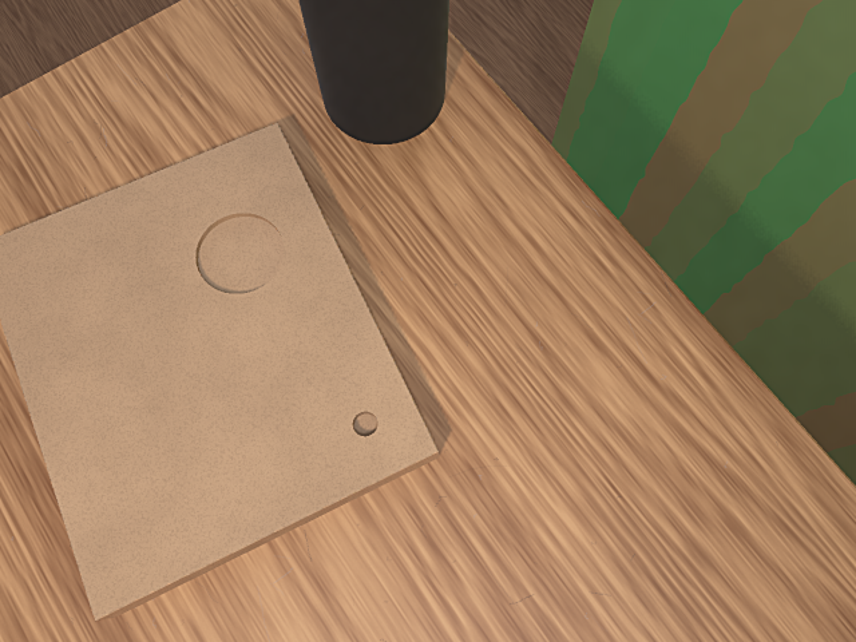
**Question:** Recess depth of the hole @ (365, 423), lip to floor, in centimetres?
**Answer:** 0.6

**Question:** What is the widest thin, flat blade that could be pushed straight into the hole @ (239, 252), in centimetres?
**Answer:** 4.4

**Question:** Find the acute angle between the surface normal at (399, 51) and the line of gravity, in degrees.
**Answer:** 90

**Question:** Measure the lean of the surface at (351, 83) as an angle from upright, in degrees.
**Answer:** 0

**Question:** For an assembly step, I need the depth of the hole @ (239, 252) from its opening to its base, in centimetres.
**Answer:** 0.4

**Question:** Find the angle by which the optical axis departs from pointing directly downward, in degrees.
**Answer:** 18

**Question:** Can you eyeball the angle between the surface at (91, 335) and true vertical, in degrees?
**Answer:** 90

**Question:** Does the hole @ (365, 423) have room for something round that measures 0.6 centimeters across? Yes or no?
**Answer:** Yes

